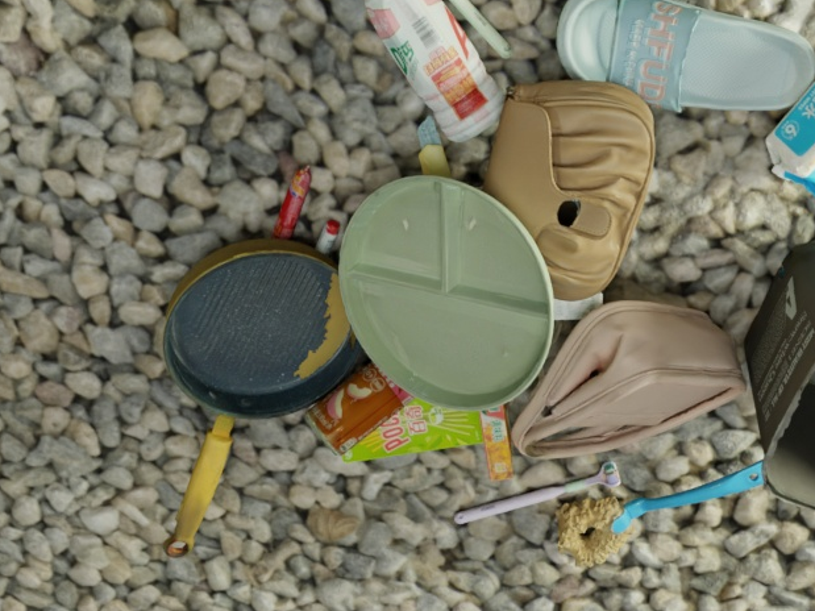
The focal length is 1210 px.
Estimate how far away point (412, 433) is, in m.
1.264
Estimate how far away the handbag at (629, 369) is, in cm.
120.7
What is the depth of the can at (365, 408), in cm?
121.8
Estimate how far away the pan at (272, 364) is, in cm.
120.8
